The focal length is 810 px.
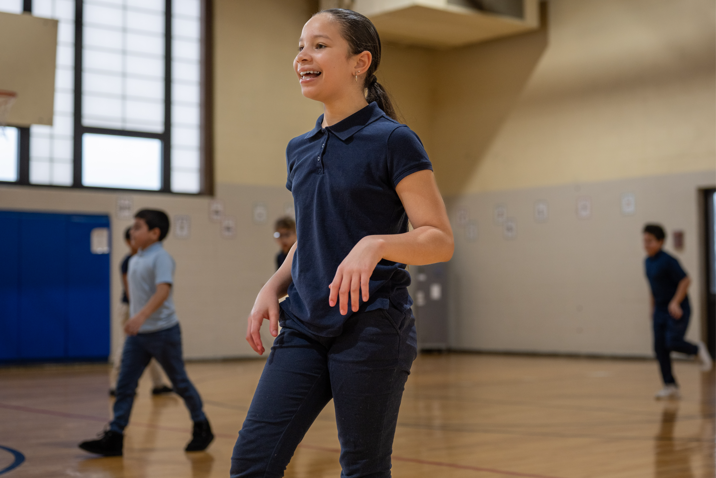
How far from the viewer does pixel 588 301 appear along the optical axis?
12.1 m

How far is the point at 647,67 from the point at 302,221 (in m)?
10.8

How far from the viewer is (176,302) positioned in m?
11.6

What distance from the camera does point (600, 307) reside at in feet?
39.4

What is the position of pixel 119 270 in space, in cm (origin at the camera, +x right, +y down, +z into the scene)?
(-328, 43, 1115)

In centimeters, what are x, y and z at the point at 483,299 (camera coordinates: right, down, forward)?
(210, 101, 1357)

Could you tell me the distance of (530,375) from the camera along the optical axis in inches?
382

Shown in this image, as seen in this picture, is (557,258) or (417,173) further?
(557,258)

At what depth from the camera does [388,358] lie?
6.07 ft

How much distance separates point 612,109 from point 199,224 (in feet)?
20.7

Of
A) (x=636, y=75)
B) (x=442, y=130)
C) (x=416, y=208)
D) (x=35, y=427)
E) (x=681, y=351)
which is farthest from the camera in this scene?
(x=442, y=130)

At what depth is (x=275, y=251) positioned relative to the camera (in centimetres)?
1239

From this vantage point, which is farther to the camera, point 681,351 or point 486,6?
point 486,6

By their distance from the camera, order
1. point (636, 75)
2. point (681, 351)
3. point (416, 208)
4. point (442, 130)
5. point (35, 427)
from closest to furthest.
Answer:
point (416, 208)
point (35, 427)
point (681, 351)
point (636, 75)
point (442, 130)

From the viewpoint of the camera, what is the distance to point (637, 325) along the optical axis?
1159 cm

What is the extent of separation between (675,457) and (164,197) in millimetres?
8420

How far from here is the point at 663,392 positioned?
7496mm

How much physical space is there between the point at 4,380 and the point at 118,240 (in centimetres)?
258

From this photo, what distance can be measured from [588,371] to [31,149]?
7721 millimetres

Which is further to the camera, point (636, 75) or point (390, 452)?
point (636, 75)

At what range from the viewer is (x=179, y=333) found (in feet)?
17.0

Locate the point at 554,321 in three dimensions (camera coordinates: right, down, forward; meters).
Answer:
(3.06, 1.29, 12.59)

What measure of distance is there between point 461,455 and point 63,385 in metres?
5.52
